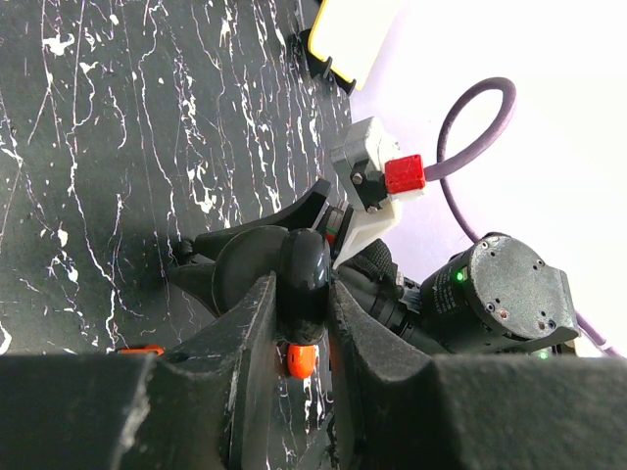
lens-to-surface at <162, 294> distance - 277 mm
the surface at <399, 272>/the surface at <579, 58> farther from lens - the surface at <579, 58>
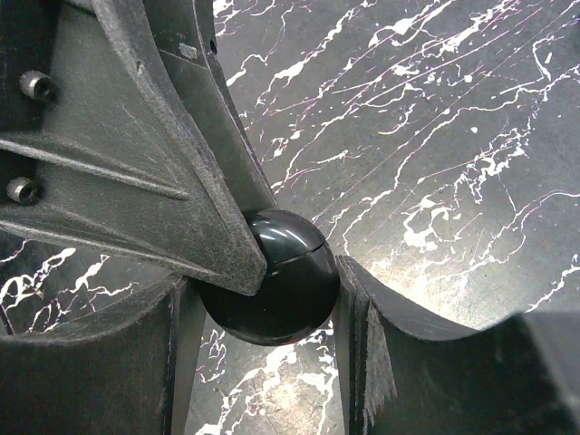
lens-to-surface at <226, 62> distance - 352 mm
the surface at <174, 62>/the surface at <493, 306> farther from lens - the surface at <493, 306>
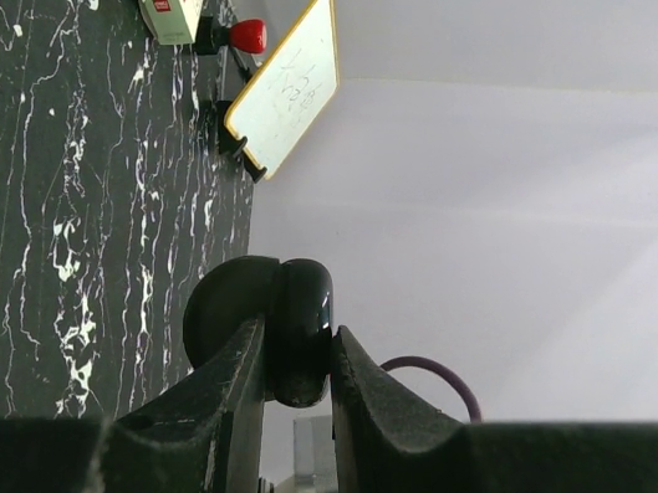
lens-to-surface at <606, 132> distance - 881 mm
the surface at <125, 152>/the surface at <412, 168> farther from lens - the surface at <412, 168>
